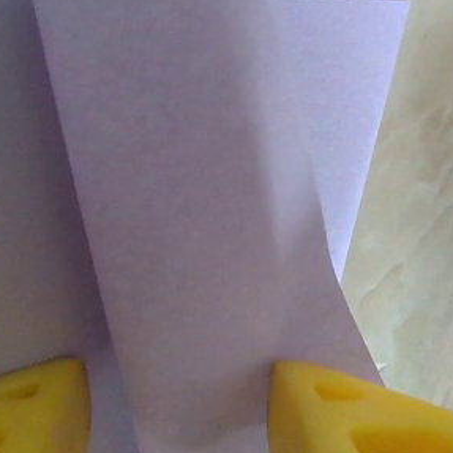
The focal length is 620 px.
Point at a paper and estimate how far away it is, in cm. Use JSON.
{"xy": [179, 114], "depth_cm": 7.0}
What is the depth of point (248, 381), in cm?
8.7
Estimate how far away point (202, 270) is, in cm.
7.8
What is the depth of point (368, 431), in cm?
7.2
